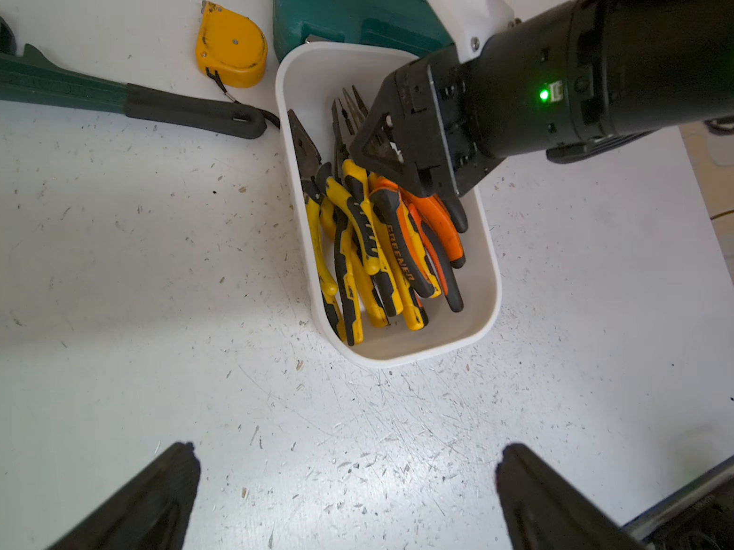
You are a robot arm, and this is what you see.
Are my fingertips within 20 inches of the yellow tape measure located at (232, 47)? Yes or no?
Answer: Yes.
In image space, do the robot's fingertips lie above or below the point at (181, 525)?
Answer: Above.
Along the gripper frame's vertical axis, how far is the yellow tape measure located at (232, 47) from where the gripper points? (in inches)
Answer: 5.3 up
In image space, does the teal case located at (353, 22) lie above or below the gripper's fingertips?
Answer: Above.
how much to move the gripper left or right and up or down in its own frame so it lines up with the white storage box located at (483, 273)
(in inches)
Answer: 4.6 right, 1.3 down
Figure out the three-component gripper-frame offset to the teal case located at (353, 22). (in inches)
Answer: 0.1 right, 6.0 up, 11.3 forward
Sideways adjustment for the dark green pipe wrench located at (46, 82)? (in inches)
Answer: 8.7 left
